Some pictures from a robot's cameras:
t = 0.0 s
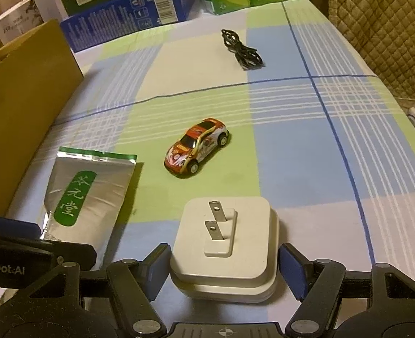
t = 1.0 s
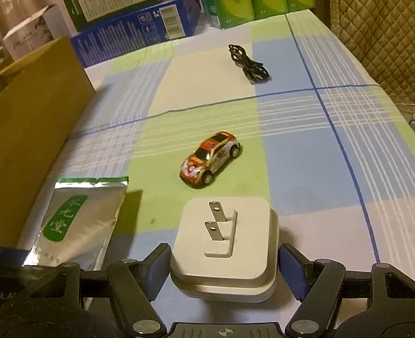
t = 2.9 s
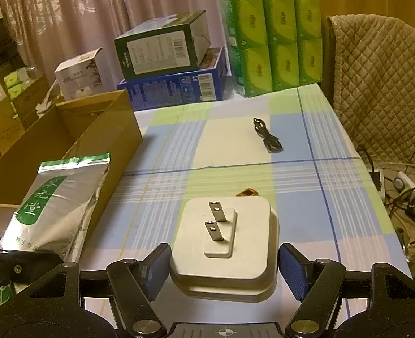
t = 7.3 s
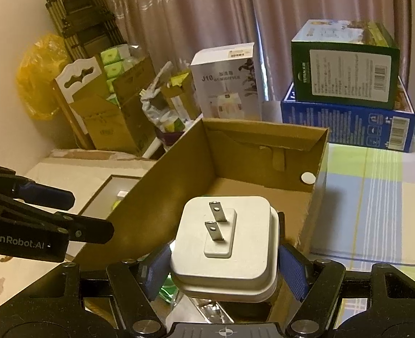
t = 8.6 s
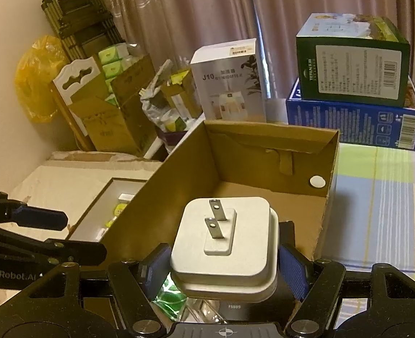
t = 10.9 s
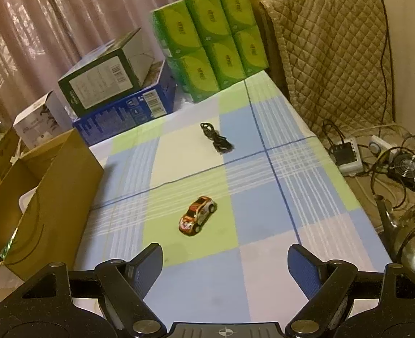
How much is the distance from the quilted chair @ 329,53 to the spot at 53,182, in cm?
It comes to 80.5 centimetres.
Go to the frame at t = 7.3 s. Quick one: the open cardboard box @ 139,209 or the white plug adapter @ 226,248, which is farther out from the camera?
The open cardboard box is the more distant one.
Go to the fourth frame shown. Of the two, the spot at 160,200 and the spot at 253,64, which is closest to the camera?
The spot at 160,200 is closer to the camera.
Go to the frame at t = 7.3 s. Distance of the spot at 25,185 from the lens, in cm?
Estimated at 19.0 centimetres.
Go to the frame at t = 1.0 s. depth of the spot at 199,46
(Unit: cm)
Maybe 47.3 centimetres.
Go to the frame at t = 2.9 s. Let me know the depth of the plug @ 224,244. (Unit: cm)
12.9 centimetres, roughly.
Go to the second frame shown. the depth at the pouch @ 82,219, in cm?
19.7 centimetres or so.
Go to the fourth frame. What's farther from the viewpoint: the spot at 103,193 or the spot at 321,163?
The spot at 103,193 is further.
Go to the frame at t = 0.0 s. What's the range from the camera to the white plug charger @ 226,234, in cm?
Somewhere near 13.3 centimetres.
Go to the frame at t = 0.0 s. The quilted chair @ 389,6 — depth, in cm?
It's 49.7 centimetres away.
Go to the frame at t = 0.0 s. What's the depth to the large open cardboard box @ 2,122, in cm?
Roughly 25.9 centimetres from the viewpoint.
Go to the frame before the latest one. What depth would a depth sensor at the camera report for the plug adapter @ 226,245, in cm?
Roughly 12.7 centimetres from the viewpoint.
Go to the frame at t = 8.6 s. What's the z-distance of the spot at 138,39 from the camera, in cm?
Close to 171.5 centimetres.
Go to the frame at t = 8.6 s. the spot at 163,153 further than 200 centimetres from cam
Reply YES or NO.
NO
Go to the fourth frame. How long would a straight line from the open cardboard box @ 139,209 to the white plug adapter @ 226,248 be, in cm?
Straight line: 24.5 centimetres.
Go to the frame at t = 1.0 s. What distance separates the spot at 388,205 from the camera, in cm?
About 18.5 centimetres from the camera.
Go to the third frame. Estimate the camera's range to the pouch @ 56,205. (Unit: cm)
17.6 centimetres, roughly.
